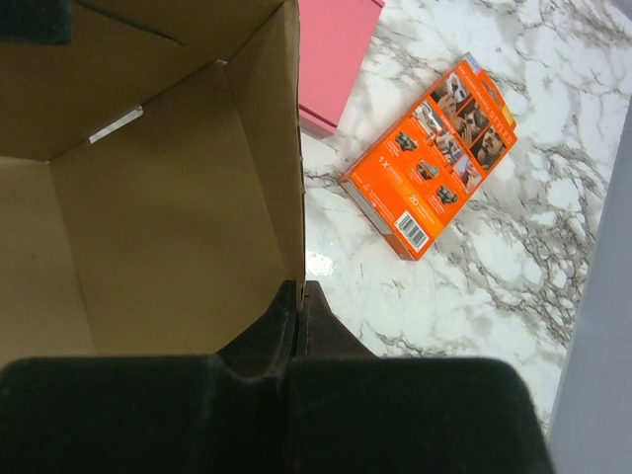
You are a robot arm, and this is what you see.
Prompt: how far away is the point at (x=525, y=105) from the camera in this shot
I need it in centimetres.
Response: 43.0 centimetres

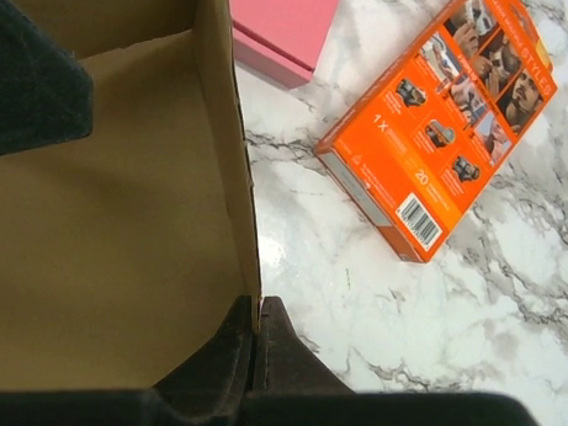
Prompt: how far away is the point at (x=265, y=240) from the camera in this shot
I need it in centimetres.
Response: 28.3 centimetres

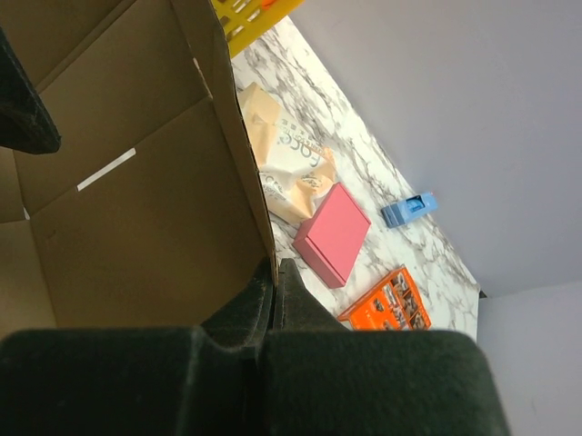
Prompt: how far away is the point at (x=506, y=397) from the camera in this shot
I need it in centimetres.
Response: 62.1 centimetres

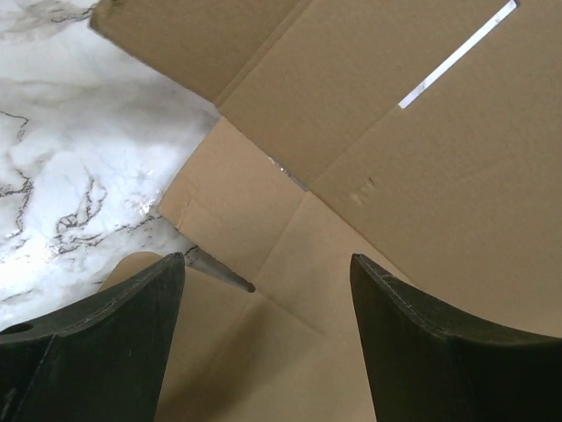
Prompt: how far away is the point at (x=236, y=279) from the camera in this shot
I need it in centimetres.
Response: 18.2 centimetres

